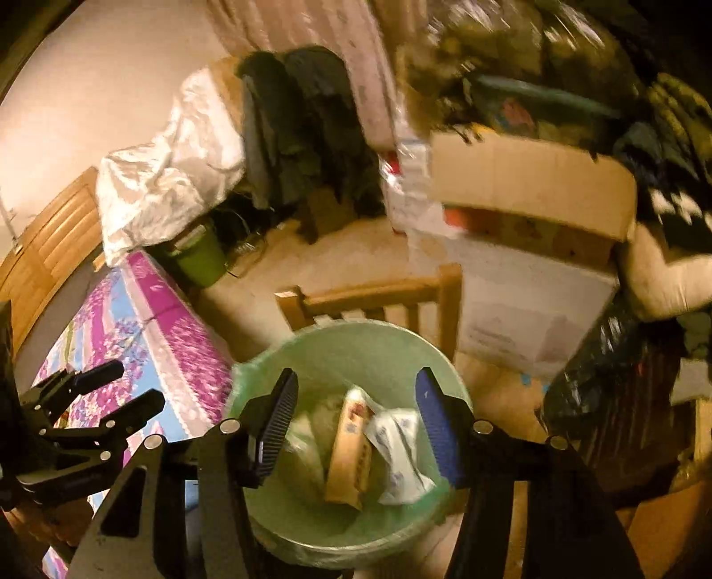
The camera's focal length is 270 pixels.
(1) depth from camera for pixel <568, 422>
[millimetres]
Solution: About 449 millimetres from the camera.
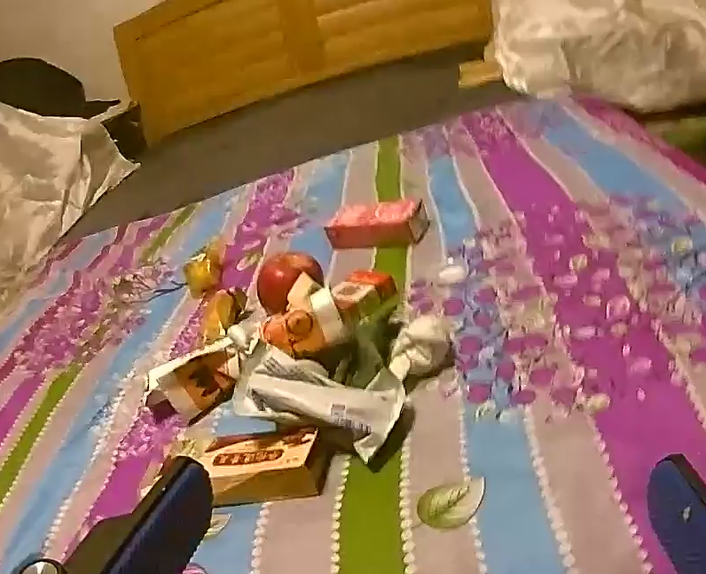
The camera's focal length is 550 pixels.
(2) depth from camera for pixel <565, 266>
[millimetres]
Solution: About 506 millimetres from the camera.
